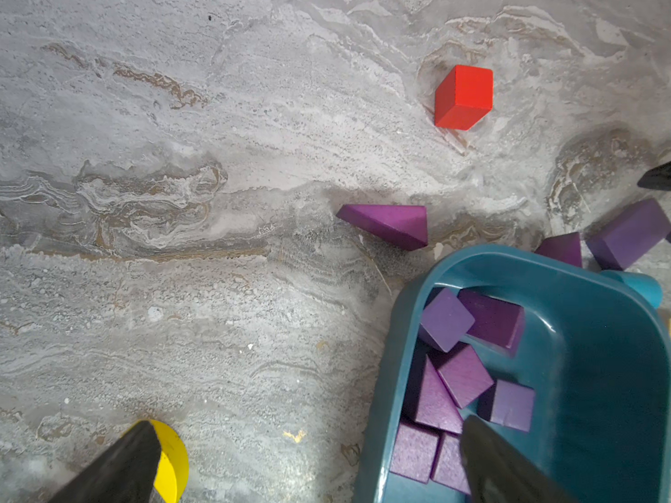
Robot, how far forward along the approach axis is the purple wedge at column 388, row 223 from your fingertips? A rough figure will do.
13 cm
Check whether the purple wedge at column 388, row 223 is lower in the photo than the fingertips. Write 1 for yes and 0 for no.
0
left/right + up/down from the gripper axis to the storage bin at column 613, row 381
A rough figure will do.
right 20 cm; down 7 cm
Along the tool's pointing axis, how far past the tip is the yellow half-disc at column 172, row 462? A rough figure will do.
5 cm
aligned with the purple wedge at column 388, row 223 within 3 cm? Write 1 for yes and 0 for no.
0
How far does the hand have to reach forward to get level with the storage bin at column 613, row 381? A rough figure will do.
8 cm
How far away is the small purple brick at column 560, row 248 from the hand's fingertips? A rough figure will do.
23 cm
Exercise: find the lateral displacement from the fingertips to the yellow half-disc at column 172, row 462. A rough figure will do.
left 8 cm
